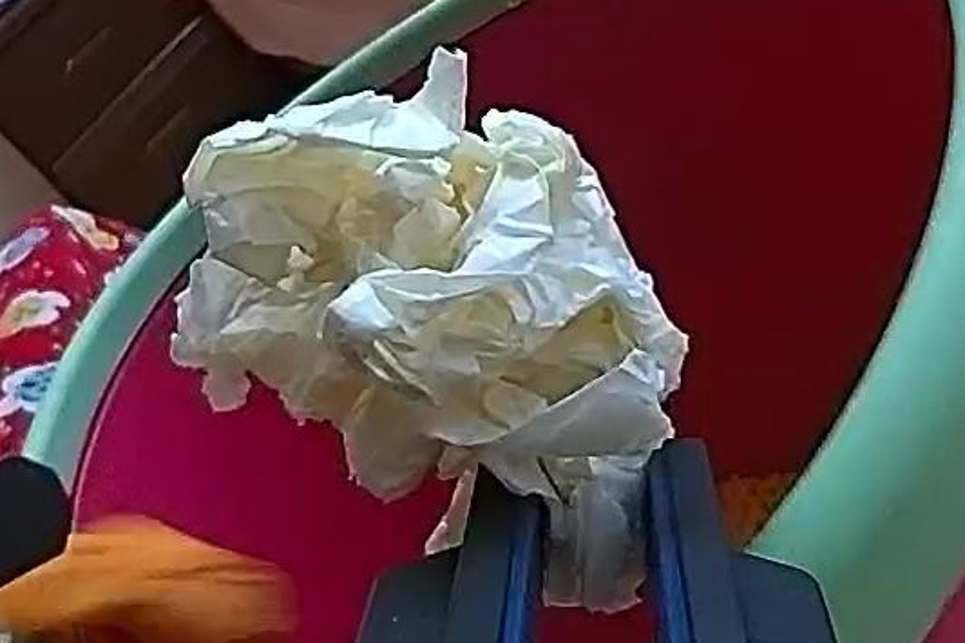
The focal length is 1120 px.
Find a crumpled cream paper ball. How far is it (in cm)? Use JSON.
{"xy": [426, 283], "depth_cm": 10.9}
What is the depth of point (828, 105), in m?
0.28
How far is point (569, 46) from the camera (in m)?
0.31
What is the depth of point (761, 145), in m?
0.31
